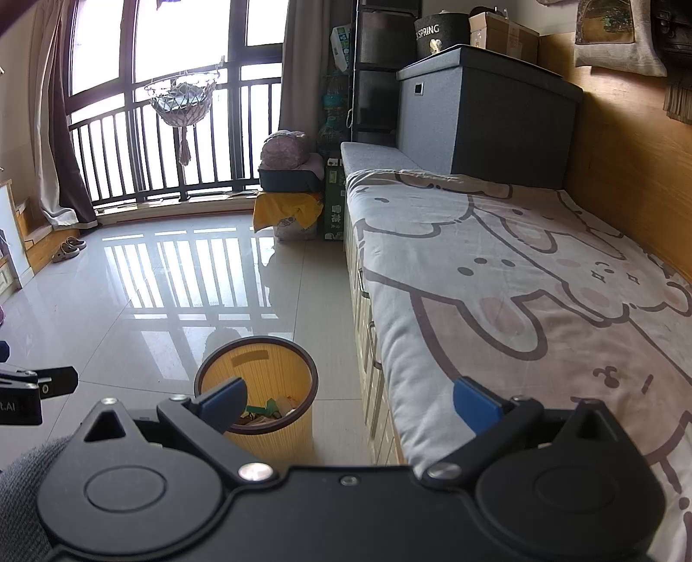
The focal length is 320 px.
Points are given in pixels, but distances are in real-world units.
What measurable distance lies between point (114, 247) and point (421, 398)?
2211 mm

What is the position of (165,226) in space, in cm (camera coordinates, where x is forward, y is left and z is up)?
(191.1, 129.9, 50.2)

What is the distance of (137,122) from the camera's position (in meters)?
1.68

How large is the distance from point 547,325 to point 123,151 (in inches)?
106.45

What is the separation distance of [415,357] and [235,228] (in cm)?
186.0

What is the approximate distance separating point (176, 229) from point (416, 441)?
2.14m

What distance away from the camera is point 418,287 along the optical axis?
13.26 inches

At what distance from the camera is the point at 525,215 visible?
0.58m

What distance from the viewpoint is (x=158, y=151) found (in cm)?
183.6

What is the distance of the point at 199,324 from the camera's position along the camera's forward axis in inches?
43.92

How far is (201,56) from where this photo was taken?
1.51 meters

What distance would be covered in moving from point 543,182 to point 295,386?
2.705 feet

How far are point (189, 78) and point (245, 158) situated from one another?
73.6cm

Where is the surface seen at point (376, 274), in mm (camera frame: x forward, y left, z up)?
(364, -26, 28)

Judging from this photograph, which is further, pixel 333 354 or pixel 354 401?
pixel 333 354

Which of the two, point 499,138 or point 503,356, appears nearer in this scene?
point 503,356

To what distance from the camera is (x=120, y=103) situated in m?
1.57

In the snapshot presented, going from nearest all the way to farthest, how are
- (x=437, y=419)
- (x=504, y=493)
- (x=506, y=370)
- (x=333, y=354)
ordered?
(x=504, y=493) → (x=437, y=419) → (x=506, y=370) → (x=333, y=354)

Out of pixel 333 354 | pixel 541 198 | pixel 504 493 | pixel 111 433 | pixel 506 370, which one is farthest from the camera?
pixel 333 354

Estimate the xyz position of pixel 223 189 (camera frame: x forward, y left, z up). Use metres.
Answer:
(2.087, 0.938, 0.793)

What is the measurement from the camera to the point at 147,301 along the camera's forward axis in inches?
47.47

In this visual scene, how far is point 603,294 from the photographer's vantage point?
1.163 feet

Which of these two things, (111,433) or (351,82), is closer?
(111,433)
